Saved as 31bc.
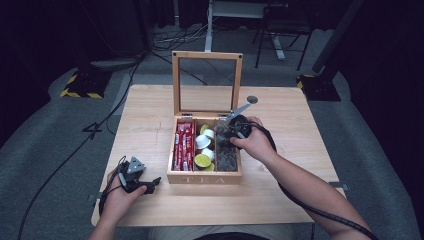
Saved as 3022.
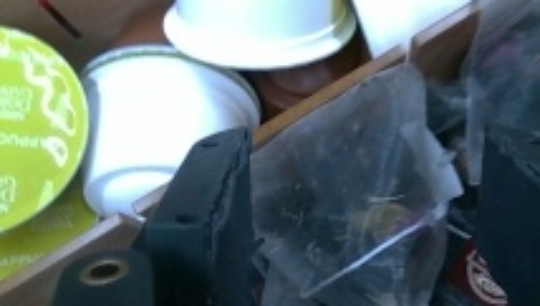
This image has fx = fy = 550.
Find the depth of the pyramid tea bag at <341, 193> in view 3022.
About 11.4 cm
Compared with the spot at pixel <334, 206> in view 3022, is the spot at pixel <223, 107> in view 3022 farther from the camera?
Yes
